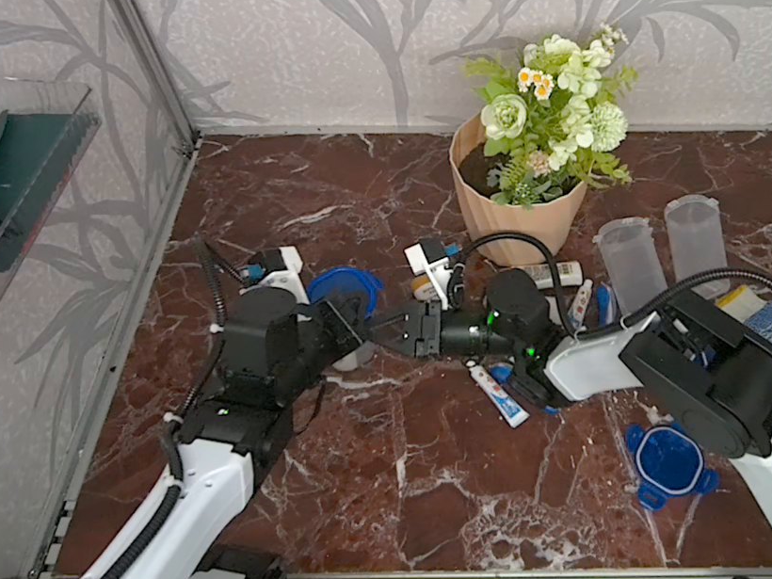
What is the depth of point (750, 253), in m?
1.070
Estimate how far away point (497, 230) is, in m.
0.939
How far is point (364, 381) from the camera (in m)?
0.939
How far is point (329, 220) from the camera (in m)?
1.112
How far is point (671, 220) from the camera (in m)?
1.075
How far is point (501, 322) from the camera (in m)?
0.769
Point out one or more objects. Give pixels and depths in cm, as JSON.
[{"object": "green white artificial flowers", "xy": [551, 125], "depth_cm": 85.9}]
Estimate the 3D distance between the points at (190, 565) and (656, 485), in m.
0.543
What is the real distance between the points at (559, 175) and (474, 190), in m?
0.120
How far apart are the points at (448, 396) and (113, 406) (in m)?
0.444
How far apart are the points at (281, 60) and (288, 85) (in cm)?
5.2
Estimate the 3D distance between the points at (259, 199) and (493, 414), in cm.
53.2
